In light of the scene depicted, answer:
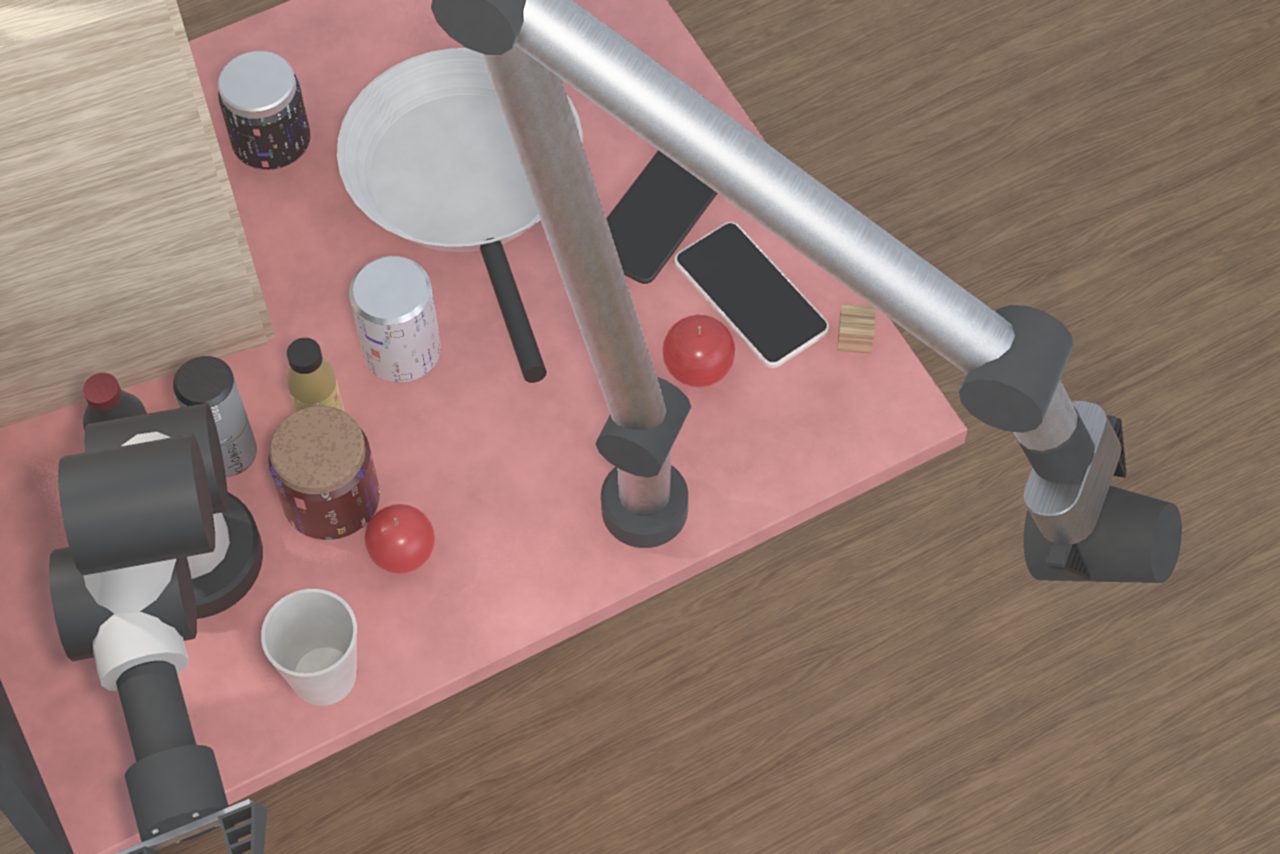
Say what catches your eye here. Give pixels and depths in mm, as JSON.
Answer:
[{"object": "can", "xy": [395, 318], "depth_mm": 1951}, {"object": "jar", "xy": [263, 110], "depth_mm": 2084}]

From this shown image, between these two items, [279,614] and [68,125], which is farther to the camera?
[279,614]

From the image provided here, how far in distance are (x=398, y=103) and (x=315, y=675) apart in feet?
2.153

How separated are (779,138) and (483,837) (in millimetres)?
1187

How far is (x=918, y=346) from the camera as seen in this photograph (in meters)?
3.159

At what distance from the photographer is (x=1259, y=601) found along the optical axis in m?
2.956

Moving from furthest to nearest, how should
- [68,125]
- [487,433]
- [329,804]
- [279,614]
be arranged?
[329,804], [487,433], [279,614], [68,125]

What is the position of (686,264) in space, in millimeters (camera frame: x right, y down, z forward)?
(45, -157, 2098)

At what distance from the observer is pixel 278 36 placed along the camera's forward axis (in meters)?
2.250

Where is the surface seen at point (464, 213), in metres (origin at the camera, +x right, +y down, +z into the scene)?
(-0.172, -0.209, 2.134)

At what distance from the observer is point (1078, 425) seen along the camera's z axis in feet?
5.058

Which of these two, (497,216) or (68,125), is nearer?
(68,125)

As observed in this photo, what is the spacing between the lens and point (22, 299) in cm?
187.6

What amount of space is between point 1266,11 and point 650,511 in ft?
6.438

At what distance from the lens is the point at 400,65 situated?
217.3 centimetres

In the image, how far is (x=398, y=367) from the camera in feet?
6.615

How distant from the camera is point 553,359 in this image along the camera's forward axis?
2.056m

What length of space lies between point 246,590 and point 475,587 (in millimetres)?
203
